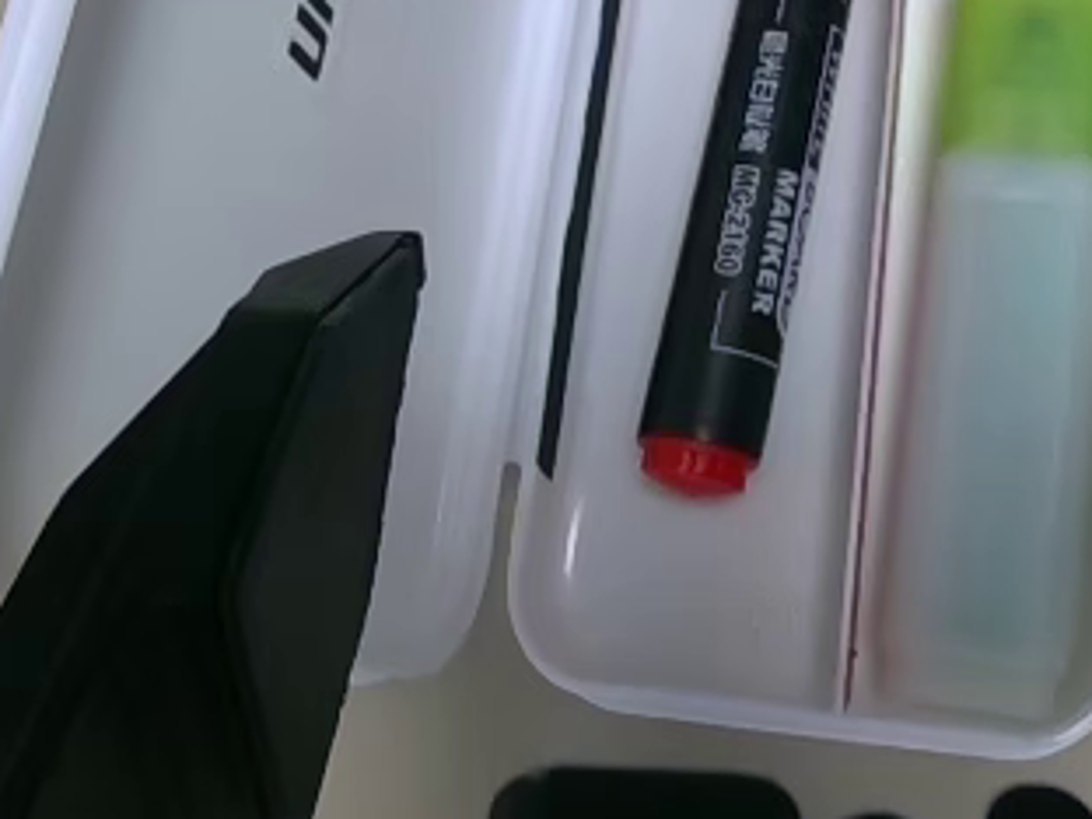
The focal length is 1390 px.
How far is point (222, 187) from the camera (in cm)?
16.6
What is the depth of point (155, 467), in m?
0.086
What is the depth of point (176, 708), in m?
0.078
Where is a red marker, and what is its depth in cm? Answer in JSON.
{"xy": [705, 414], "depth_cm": 19.8}
